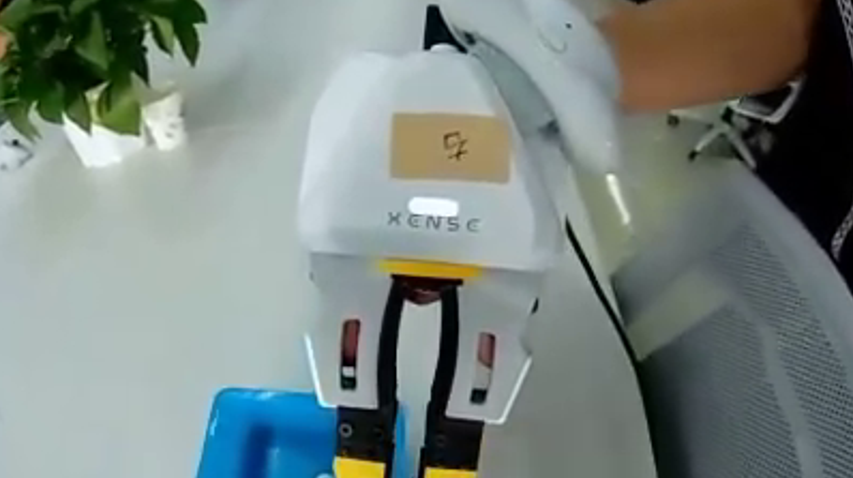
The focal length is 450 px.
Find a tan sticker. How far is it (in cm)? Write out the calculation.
Location: (436, 146)
Endpoints: (390, 145), (508, 150)
Size in the image = sqrt((508 - 390)**2 + (150 - 145)**2) = 118 px
Actual size ~ 2.5 cm
Depth = focal length * actual size / size in the image = 450 * 2.5 / 118 = 9.5 cm
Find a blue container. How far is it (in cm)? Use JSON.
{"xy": [264, 468], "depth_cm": 28.3}
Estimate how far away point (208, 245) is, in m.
0.423
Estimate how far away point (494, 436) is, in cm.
30.1
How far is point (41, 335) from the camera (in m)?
0.350
